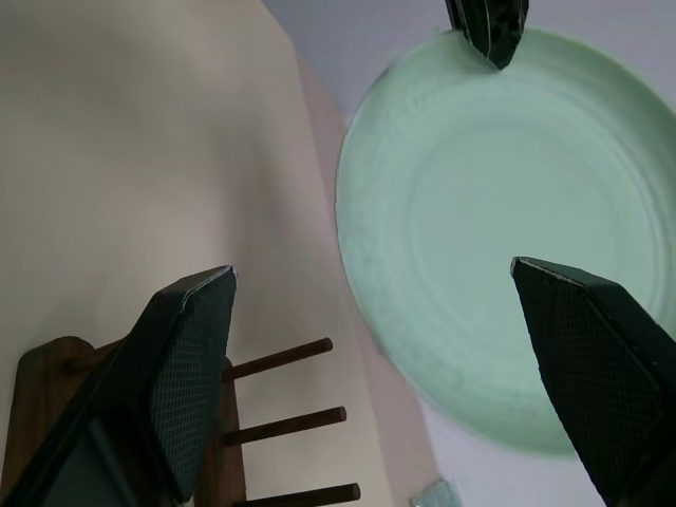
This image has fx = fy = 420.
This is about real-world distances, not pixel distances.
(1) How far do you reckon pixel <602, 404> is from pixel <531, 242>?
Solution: 0.157 m.
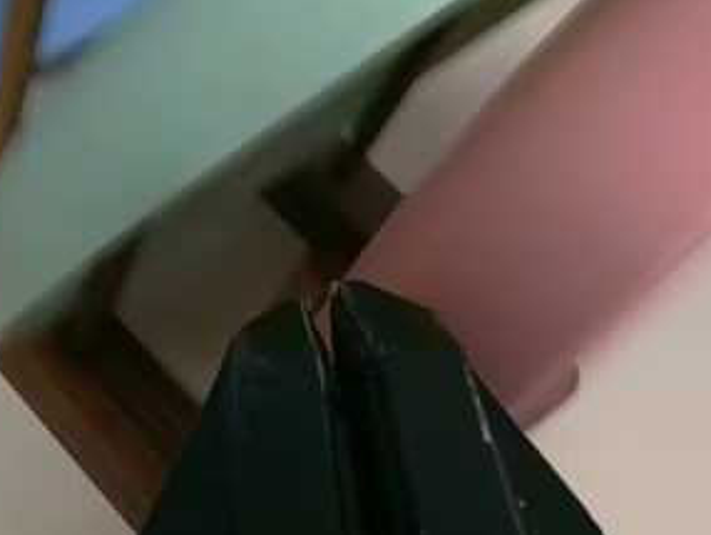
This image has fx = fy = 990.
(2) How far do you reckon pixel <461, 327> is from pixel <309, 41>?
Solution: 0.031 m.
